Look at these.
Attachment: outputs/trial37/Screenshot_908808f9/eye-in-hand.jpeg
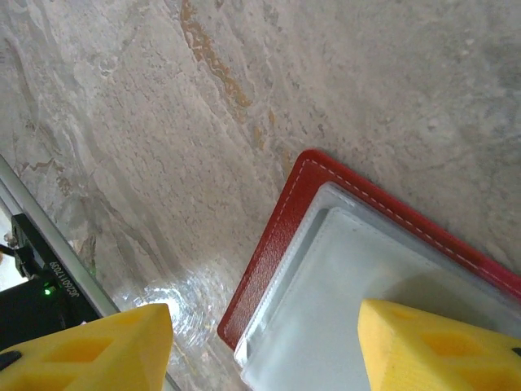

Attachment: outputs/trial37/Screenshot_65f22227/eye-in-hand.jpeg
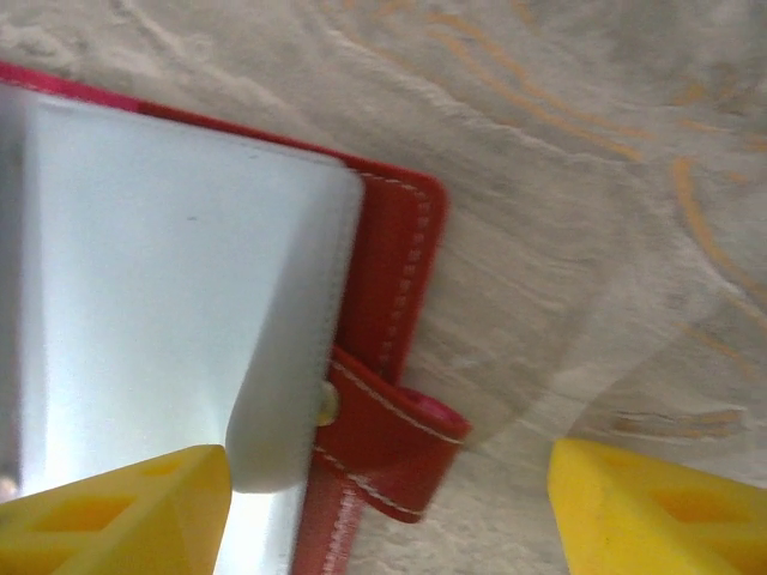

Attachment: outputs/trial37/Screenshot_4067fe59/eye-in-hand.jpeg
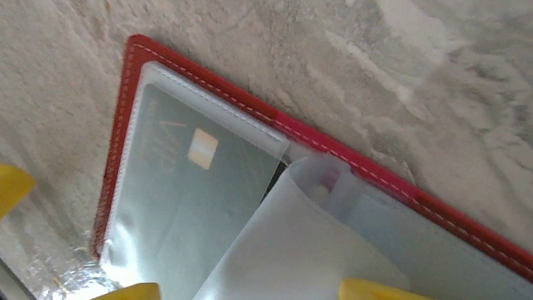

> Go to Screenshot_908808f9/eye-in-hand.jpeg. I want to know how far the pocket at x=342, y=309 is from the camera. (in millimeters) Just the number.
106
